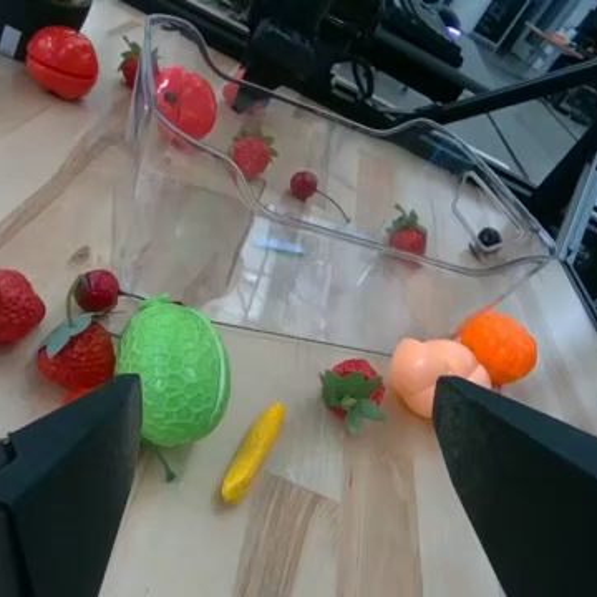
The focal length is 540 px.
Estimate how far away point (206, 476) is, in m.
0.207
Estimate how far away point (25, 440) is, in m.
0.074
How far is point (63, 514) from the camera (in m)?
0.070
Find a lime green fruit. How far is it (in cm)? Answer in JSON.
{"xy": [173, 350], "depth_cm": 20.9}
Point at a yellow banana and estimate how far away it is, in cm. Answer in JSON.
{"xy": [264, 430], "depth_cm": 22.2}
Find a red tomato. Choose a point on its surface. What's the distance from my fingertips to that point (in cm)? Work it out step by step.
Where the fingertips would meet: at (291, 397), depth ≈ 11.0 cm
Red tomato: at (62, 57), depth ≈ 35.2 cm
Forward = object depth - fingertip depth = 35.2 - 11.0 = 24.2 cm
Right of the fingertips ≈ -12.9 cm
Down from the fingertips ≈ -18.2 cm
Distance = sqrt(forward^2 + right^2 + down^2) = sqrt(24.2^2 + (-12.9)^2 + (-18.2)^2) = 32.9 cm
